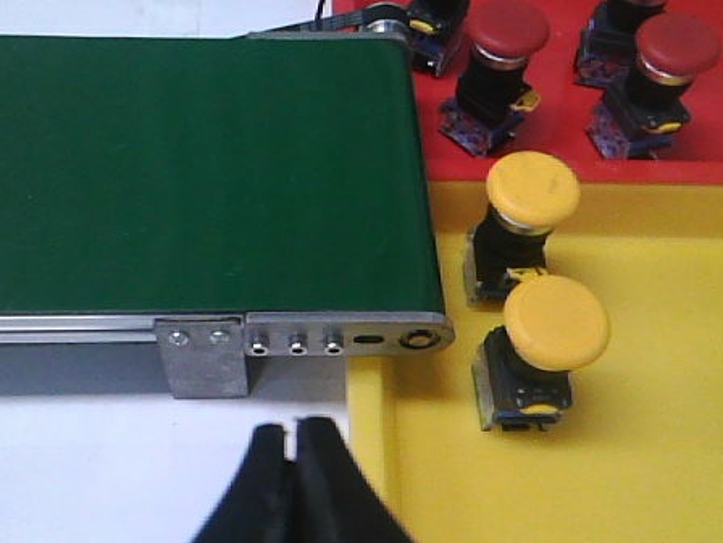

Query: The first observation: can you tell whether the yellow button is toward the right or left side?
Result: right
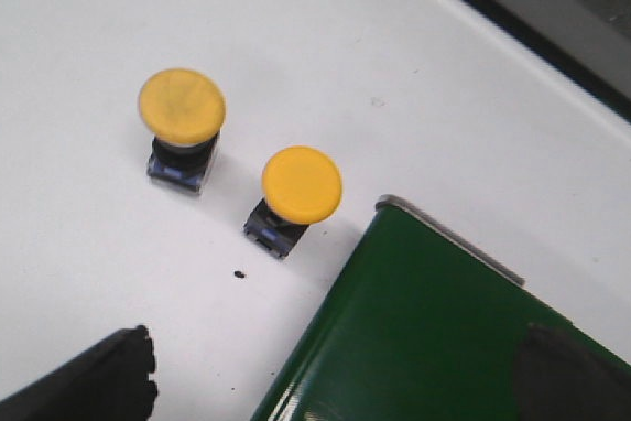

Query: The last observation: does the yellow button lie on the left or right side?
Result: left
